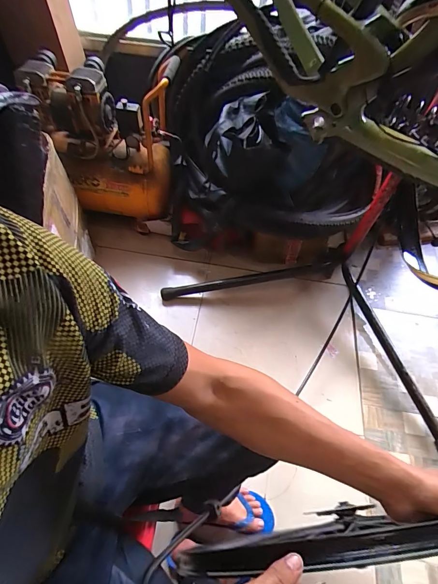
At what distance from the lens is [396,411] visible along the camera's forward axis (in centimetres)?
111.8

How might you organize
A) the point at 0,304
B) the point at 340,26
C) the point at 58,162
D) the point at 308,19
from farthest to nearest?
the point at 58,162 > the point at 308,19 > the point at 340,26 > the point at 0,304

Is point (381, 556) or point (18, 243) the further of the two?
point (381, 556)

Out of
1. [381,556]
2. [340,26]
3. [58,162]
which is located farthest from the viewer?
[58,162]

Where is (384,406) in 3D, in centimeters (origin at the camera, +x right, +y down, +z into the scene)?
(54.8, 38.0, 112.9)

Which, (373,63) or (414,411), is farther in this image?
(414,411)

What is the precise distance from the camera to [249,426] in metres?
0.398

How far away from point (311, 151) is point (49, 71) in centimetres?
89.8

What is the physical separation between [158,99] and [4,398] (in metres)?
1.258

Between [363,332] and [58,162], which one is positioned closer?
[58,162]

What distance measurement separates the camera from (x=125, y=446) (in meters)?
0.517

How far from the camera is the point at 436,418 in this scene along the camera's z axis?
1.119 meters

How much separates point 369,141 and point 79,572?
33.04 inches

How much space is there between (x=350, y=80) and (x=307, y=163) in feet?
2.039

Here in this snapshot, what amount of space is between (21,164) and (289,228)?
0.820 m

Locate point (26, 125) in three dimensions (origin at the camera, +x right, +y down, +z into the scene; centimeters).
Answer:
(-36.7, -31.7, 65.1)

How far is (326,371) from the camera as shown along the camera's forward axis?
1.201m

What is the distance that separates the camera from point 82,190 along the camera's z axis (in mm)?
1300

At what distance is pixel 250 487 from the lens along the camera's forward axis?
956 millimetres

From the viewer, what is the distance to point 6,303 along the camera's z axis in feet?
0.729

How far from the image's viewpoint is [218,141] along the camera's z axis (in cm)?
108.4

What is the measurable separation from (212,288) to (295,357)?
1.293ft

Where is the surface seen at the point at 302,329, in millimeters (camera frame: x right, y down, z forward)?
(313, 140, 1278)
